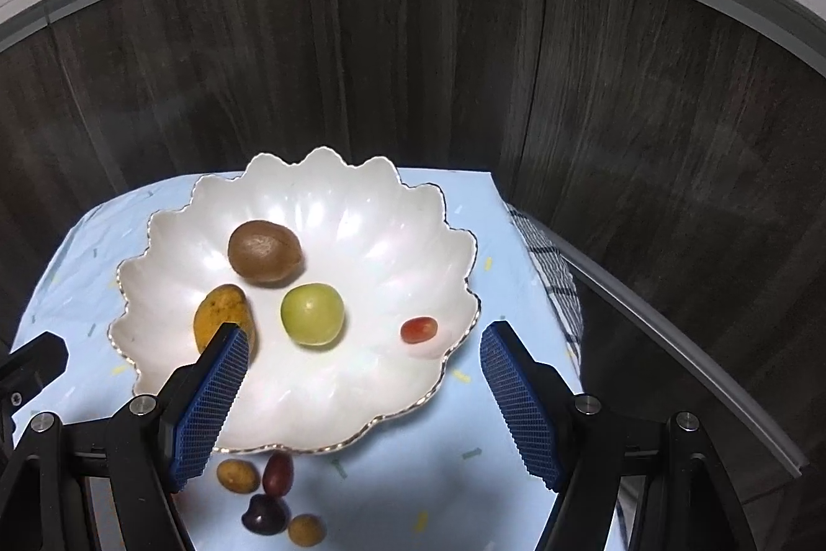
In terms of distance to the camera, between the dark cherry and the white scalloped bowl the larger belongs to the white scalloped bowl.
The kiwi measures 6.5 cm across.
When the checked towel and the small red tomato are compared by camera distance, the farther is the checked towel.
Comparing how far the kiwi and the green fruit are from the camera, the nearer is the green fruit.
